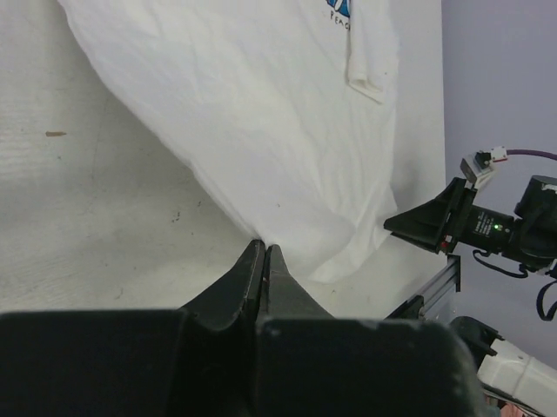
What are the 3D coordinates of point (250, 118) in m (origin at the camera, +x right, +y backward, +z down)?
(-0.026, -0.342, -0.094)

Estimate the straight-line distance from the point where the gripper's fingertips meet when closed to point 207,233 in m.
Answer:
0.190

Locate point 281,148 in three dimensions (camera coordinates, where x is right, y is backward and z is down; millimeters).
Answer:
(5, -373, -69)

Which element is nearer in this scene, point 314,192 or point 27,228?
point 27,228

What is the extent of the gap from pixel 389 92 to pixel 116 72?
16.84 inches

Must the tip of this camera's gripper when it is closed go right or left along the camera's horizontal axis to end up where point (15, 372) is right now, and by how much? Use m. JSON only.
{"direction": "left", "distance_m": 0.018}

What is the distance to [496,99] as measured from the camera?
0.693 m

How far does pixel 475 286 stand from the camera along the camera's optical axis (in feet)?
2.655

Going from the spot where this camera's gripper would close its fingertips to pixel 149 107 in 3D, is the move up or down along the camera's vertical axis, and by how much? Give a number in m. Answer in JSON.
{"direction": "up", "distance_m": 0.096}

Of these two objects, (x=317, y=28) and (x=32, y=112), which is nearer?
(x=32, y=112)

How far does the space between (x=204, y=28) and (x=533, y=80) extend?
2.139ft

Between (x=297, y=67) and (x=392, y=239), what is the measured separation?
0.342 meters

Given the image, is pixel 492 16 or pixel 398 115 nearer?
pixel 398 115

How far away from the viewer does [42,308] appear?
23.8cm

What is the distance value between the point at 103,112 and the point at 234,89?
0.409 feet

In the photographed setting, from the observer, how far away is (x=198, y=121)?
292 millimetres

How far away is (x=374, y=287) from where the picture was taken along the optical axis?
558 millimetres

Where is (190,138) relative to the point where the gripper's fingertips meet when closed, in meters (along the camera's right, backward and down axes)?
(-0.065, -0.129, -0.077)

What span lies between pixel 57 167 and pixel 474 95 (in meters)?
0.780

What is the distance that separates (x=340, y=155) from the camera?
462 millimetres

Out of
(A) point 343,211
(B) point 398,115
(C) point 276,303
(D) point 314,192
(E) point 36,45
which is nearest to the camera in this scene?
(C) point 276,303

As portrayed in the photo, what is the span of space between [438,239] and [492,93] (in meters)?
0.426

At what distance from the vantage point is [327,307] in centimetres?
47.4

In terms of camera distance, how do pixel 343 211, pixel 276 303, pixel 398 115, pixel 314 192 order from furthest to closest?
1. pixel 398 115
2. pixel 343 211
3. pixel 314 192
4. pixel 276 303

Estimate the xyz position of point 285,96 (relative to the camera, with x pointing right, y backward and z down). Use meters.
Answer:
(0.009, -0.384, -0.130)

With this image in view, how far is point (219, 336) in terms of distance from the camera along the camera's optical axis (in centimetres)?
4.2

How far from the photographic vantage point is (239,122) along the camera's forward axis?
33.1cm
